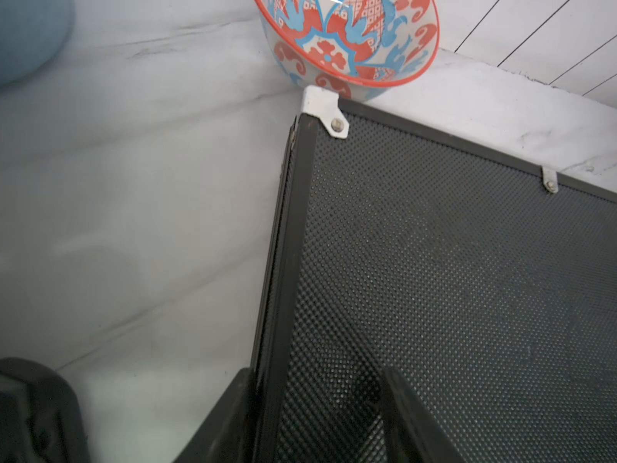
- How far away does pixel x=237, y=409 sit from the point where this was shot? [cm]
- 7.4 cm
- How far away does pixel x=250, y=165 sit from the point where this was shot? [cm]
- 16.0 cm
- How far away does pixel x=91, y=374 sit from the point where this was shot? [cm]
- 11.5 cm
